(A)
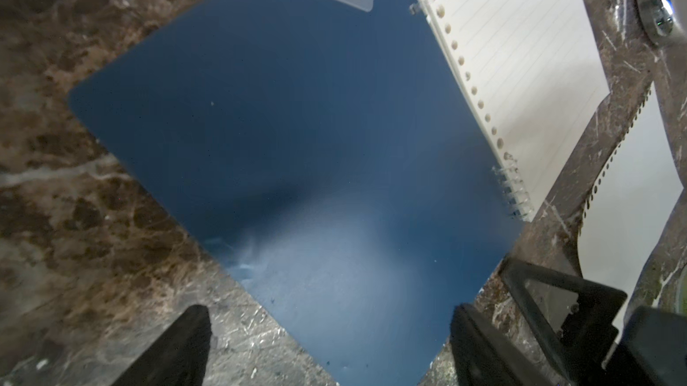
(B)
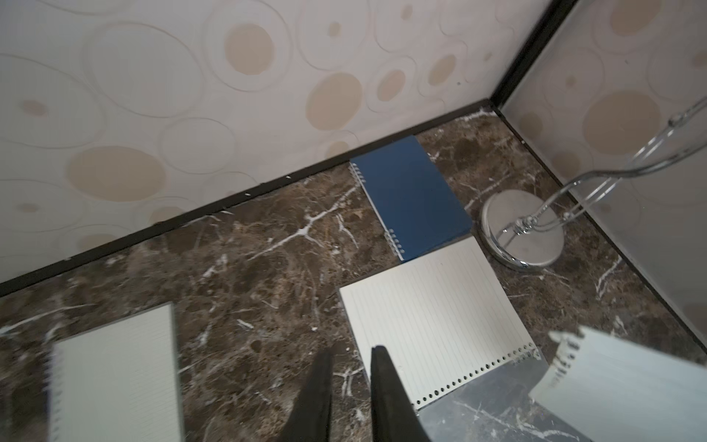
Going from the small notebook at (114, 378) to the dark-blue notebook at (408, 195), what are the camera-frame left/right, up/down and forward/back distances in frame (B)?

Right 42.4 cm, up 24.2 cm, forward 13.2 cm.

